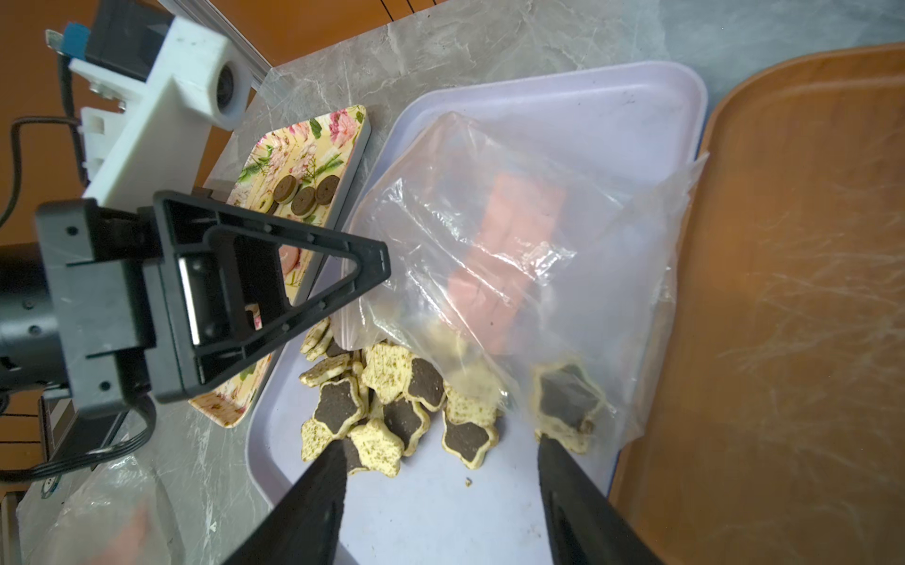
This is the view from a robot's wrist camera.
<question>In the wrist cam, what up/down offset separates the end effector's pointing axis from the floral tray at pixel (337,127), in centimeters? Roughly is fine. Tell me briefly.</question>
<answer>7 cm up in the tool frame.</answer>
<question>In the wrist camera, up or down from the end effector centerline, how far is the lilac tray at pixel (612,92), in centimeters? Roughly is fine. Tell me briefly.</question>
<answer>The lilac tray at pixel (612,92) is 10 cm up.</answer>
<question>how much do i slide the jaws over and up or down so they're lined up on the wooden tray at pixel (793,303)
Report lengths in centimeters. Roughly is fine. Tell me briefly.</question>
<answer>Slide 13 cm right and 2 cm up.</answer>
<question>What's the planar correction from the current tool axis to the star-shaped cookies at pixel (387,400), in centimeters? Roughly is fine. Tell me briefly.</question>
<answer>Go 3 cm left and 5 cm down.</answer>
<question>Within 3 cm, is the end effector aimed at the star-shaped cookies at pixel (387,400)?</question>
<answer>no</answer>
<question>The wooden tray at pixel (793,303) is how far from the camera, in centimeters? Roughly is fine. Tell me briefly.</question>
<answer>12 cm from the camera.</answer>
